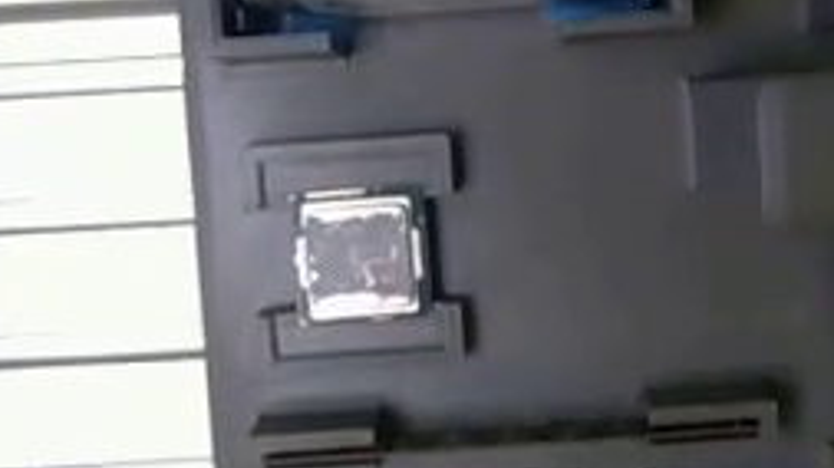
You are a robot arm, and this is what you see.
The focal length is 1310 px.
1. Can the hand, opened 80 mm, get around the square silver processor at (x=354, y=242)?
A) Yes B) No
A)
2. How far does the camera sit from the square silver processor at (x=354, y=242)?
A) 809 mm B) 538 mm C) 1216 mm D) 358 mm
D)
